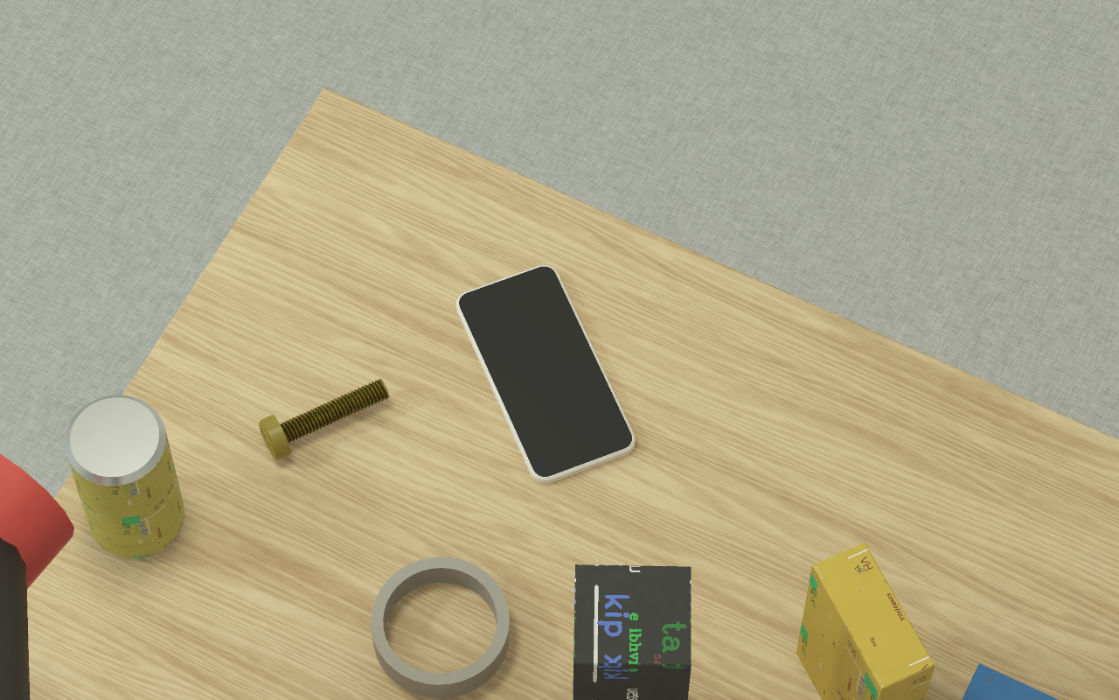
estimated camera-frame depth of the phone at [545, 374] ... 2.2 meters
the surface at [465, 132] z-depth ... 3.4 meters
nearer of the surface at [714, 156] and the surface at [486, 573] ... the surface at [486, 573]
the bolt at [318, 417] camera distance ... 2.1 meters
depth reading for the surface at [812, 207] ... 3.3 meters
